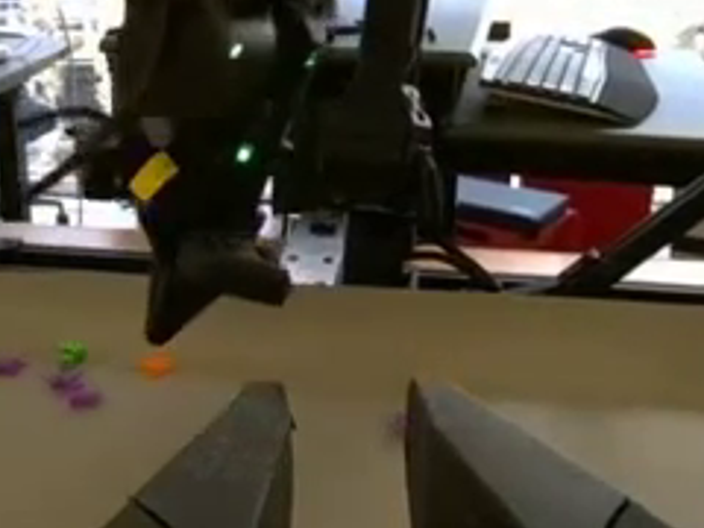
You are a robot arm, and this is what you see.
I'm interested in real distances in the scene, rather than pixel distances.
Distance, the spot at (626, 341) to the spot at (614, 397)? roughly 6.7 cm
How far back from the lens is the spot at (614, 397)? roughly 66.8 cm
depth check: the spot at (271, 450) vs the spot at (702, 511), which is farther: the spot at (702, 511)
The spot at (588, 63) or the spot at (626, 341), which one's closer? the spot at (626, 341)
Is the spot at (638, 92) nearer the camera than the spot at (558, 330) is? no
